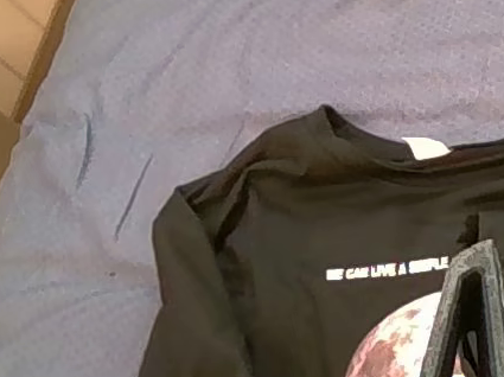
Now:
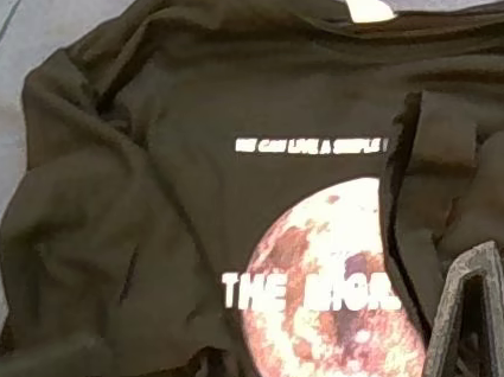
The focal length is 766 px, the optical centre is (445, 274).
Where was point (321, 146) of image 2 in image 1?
[399, 268]
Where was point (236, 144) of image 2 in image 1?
[327, 274]
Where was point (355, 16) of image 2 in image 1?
[416, 155]
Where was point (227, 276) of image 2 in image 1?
out of view
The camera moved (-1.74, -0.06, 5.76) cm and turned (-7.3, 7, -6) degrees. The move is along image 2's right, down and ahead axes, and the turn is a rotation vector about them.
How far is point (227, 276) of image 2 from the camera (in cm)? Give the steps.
Match in image 1: out of view, so can't triangulate
Depth by eye ≈ 43.5 cm
